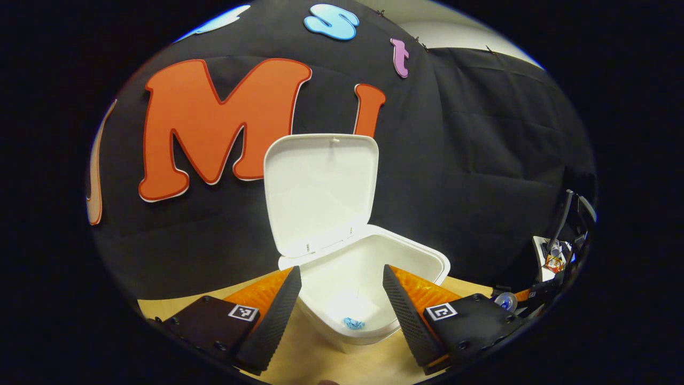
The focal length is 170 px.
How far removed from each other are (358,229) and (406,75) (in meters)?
0.889

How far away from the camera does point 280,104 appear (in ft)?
0.973

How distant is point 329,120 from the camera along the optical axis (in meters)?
0.413

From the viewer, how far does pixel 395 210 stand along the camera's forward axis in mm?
794

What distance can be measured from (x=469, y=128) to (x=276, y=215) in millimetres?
1102

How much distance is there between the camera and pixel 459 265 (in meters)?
0.867

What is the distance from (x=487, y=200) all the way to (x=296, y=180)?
104.1 centimetres

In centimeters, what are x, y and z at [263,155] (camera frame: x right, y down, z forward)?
(-16.0, -9.2, 31.4)

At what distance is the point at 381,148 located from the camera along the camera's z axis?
2.040ft

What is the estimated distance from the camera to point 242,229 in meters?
0.329

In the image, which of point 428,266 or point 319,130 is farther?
point 319,130

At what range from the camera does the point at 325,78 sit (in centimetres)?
35.1

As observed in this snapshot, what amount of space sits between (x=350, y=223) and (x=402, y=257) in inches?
4.91

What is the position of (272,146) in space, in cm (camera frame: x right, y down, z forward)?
(-7.9, -6.3, 17.5)

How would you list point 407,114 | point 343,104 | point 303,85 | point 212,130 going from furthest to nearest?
point 407,114 → point 343,104 → point 303,85 → point 212,130

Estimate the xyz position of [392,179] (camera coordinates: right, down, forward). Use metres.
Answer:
(0.223, -0.079, 0.723)

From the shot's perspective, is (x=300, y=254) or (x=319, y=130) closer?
(x=300, y=254)

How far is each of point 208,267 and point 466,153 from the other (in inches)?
49.43

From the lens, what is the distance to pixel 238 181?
0.295 meters

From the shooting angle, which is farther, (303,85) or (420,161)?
(420,161)

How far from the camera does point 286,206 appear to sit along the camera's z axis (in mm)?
220

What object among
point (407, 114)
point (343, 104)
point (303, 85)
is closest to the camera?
point (303, 85)

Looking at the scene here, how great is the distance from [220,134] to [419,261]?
1.424 feet
